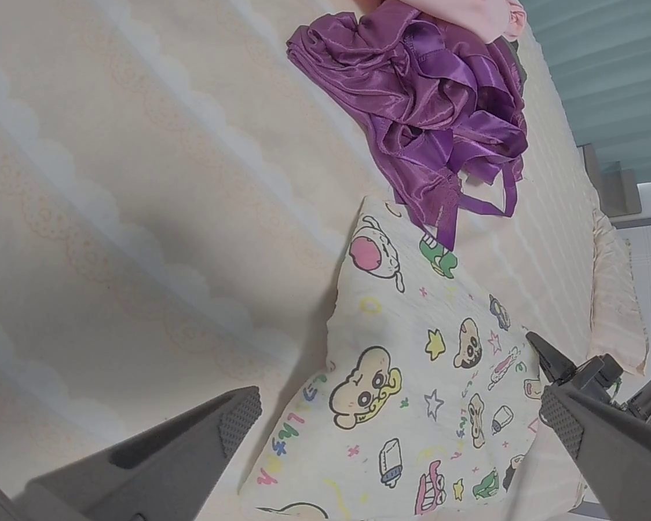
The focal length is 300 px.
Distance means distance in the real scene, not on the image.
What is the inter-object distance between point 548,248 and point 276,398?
58.2cm

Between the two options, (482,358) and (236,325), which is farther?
(482,358)

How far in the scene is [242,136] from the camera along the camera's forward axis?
0.169 meters

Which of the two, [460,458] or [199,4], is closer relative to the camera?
[199,4]

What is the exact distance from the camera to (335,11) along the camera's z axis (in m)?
0.212

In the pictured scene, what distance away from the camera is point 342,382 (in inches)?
5.64

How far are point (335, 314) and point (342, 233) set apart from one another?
60 millimetres

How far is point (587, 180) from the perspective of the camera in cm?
101.7

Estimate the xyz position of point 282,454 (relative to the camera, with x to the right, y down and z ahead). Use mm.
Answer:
(-26, 98, 142)

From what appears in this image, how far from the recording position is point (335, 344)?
157mm

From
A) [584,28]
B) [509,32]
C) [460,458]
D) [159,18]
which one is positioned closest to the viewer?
[159,18]

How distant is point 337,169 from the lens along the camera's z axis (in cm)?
20.6

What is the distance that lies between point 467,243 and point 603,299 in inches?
38.21

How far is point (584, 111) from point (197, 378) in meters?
1.811

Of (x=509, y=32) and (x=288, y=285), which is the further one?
(x=509, y=32)

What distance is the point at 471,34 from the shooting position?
7.91 inches

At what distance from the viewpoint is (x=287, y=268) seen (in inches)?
7.13

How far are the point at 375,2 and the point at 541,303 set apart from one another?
0.528m

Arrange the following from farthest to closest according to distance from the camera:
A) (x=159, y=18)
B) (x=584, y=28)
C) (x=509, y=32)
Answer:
(x=584, y=28)
(x=509, y=32)
(x=159, y=18)

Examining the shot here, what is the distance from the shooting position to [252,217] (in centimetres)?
17.1

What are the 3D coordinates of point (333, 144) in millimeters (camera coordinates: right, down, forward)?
(4, -82, 206)

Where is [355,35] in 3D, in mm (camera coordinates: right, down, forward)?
(15, -172, 196)

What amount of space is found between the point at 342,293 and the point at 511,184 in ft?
1.095
